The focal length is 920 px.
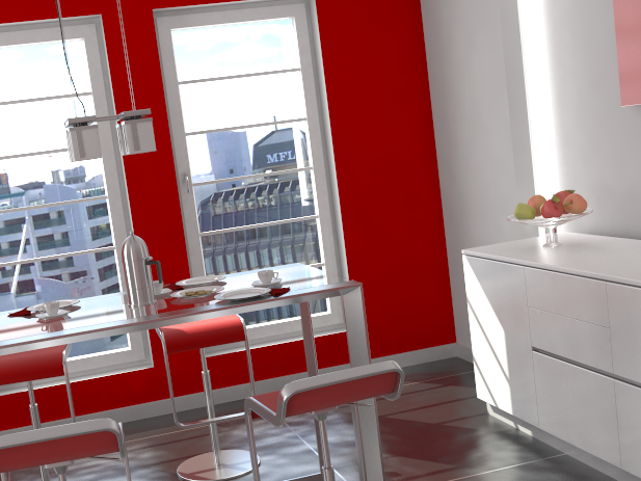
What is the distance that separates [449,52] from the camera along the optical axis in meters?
5.61

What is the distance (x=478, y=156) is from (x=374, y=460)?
248 cm

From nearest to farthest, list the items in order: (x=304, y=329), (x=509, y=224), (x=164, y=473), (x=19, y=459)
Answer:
(x=19, y=459)
(x=304, y=329)
(x=164, y=473)
(x=509, y=224)

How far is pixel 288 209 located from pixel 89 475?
2.09 m

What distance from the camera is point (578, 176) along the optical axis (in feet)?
16.1

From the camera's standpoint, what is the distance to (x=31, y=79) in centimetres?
529

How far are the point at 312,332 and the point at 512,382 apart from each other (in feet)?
3.48

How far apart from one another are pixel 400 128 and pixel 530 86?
0.95m

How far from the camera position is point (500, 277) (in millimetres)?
4432

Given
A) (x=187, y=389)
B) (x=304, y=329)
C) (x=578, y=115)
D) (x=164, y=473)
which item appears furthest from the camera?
(x=187, y=389)

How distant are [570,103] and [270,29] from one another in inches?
74.8

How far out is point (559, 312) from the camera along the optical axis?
3.98 m

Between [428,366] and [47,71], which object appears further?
[428,366]

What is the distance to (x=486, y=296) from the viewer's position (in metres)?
4.59

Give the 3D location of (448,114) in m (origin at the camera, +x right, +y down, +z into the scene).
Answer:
(0.78, -0.77, 5.75)

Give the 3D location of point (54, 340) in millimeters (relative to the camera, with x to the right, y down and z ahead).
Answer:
(-903, 339, 3071)

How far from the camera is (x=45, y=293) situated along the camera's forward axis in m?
5.40

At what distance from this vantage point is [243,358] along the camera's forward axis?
5679 mm

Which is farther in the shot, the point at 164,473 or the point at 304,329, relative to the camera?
the point at 164,473

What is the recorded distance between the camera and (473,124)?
546cm

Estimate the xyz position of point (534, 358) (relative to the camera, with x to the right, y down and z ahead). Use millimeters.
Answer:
(967, 538, 4241)

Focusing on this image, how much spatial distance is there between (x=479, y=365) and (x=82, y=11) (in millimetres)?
2959

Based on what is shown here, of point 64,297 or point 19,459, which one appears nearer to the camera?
point 19,459
